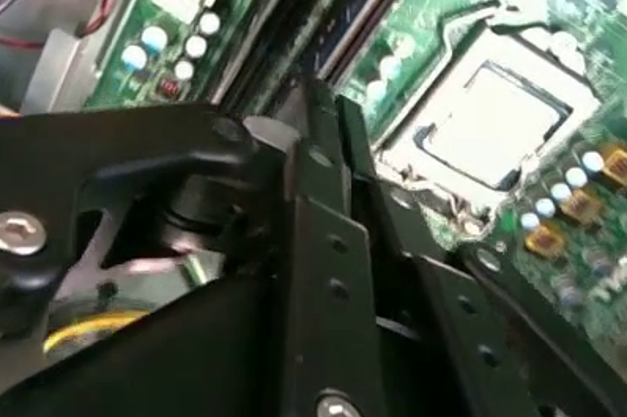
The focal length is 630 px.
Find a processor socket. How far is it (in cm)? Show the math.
Pixel: (504, 104)
Edge pixels: (438, 191), (547, 56)
Size in the image = √((547 − 438)² + (191 − 56)²) = 174 px
Real size ≈ 5.6 cm
Distance from the camera = focal length × real size ÷ size in the image = 630 × 5.6 ÷ 174 = 20.3 cm
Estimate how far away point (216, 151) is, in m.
0.11
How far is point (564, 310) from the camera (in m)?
0.24
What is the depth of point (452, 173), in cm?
21.2
